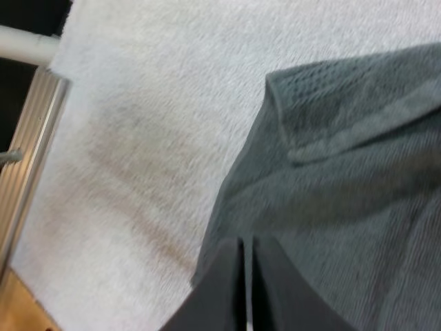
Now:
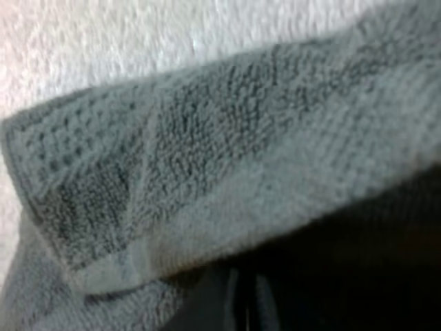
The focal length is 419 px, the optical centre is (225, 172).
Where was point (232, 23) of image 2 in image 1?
[411, 35]
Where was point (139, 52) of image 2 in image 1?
[353, 47]
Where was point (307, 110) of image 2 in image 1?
out of view
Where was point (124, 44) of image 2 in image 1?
[344, 43]
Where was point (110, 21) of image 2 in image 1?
[337, 33]
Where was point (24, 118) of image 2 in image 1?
[280, 74]
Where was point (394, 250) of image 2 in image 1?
out of view
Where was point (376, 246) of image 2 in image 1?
out of view
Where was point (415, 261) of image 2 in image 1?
out of view
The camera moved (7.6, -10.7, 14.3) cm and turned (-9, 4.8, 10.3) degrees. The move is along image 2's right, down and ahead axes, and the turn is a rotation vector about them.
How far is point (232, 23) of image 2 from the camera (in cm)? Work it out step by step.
Match in image 1: (411, 35)
Lens distortion: small
Without the rotation = (411, 35) rotated by (9, -4.8, -10.3) degrees = (348, -67)
Shift in x = 348 − 232 = 116 px
Pixels from centre = 348 − 225 = 123 px
Depth = (focal length × move right − pixels from centre × move ahead) ÷ shift = (419 × 7.6 − 123 × 14.3) ÷ 116 = (3184.4 − 1758.9) ÷ 116 = 1425.5 ÷ 116 = 12.3 cm
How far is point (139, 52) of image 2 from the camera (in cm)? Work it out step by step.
Match in image 1: (353, 47)
Lens distortion: small
Without the rotation = (353, 47) rotated by (9, -4.8, -10.3) degrees = (291, -44)
Shift in x = 291 − 139 = 152 px
Pixels from centre = 291 − 225 = 66 px
Depth = (focal length × move right − pixels from centre × move ahead) ÷ shift = (419 × 7.6 − 66 × 14.3) ÷ 152 = (3184.4 − 943.8) ÷ 152 = 2240.6 ÷ 152 = 14.7 cm
